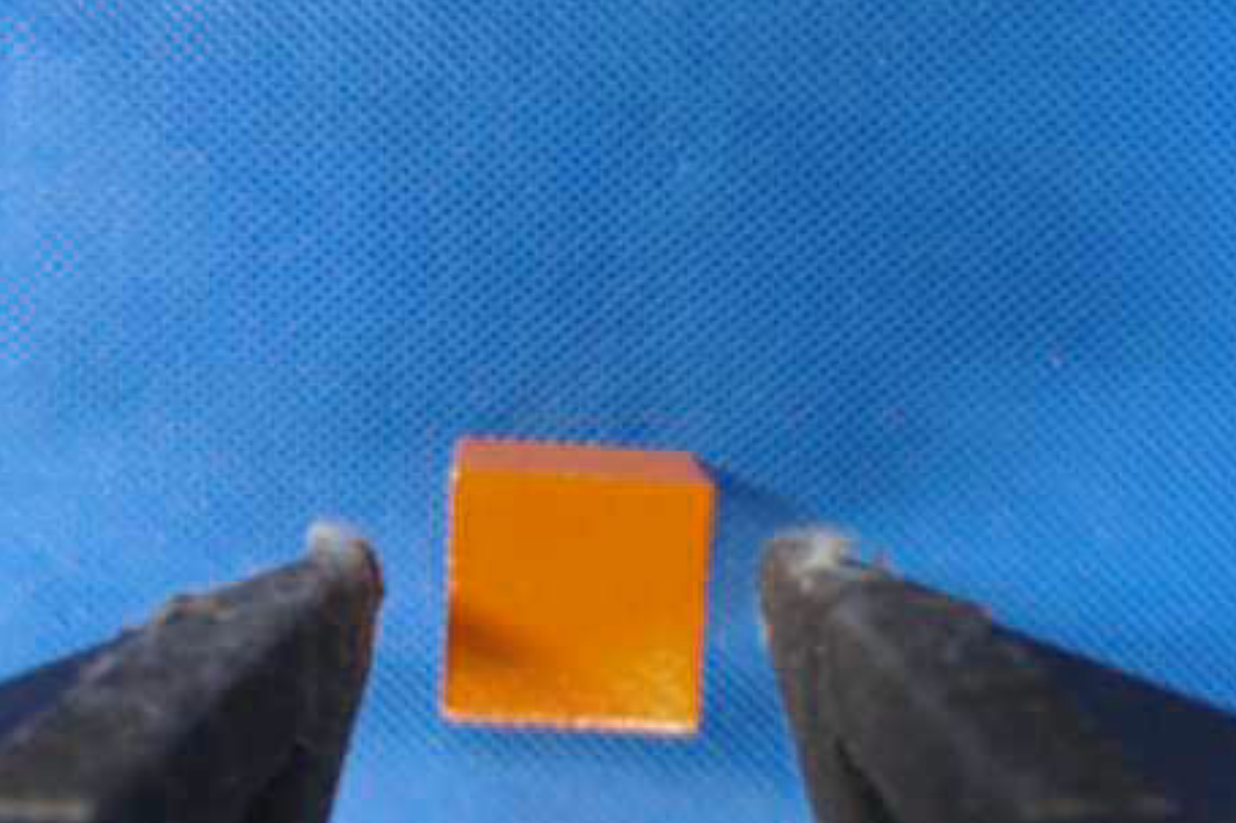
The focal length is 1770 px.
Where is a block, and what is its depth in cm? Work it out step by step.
Pixel: (579, 541)
Edge pixels: (449, 580), (704, 594)
Size in pixels = sqrt((704 - 449)^2 + (594 - 580)^2) = 255 px
Actual size: about 2.4 cm
Distance = focal length * actual size / size in pixels = 1770 * 2.4 / 255 = 16.7 cm
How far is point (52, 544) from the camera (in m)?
0.193
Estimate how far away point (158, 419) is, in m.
0.192
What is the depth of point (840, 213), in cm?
19.0
